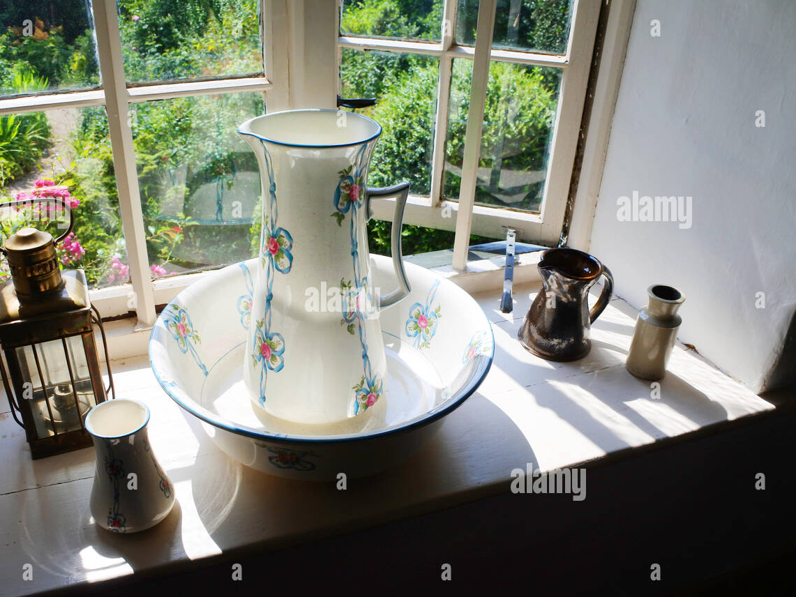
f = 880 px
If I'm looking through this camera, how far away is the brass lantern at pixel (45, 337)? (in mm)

I'd estimate 865 mm.

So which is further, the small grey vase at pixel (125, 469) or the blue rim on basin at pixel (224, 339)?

The blue rim on basin, by depth.

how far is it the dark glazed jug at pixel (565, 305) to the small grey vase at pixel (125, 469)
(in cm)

Approximately 55.2 cm.

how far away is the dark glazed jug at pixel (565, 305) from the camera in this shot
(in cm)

The dark glazed jug at pixel (565, 305) sits about 106.6 cm away.

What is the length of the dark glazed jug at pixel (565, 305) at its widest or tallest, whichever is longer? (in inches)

I'd put the dark glazed jug at pixel (565, 305) at 5.4 in.

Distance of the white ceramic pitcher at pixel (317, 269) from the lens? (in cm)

81.9 cm or so.

